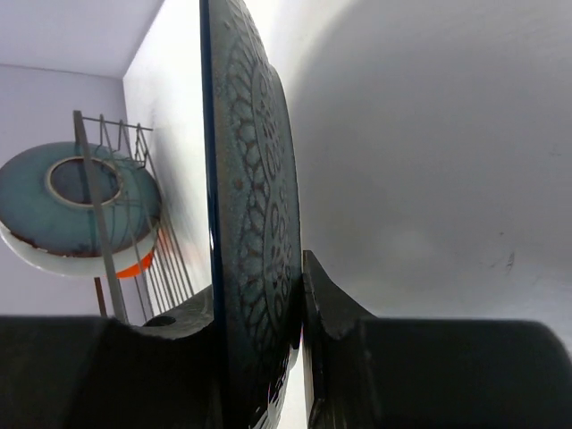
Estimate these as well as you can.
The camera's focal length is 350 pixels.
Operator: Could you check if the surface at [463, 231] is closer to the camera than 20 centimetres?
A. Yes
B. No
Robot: A.
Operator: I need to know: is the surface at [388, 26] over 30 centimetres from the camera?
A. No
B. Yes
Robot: A.
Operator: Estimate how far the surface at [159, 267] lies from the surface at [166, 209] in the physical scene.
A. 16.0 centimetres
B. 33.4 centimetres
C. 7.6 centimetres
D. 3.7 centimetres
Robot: A.
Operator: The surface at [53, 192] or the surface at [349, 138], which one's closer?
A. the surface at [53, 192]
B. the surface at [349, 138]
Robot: B.
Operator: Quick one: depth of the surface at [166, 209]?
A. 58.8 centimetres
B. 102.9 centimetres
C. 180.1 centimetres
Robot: A.
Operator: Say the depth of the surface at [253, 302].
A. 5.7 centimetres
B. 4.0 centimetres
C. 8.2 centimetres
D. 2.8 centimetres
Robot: C.
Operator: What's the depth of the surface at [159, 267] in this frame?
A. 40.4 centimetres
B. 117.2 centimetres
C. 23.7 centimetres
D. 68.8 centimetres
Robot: D.
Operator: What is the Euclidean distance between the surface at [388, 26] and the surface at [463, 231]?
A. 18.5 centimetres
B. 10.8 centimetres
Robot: B.
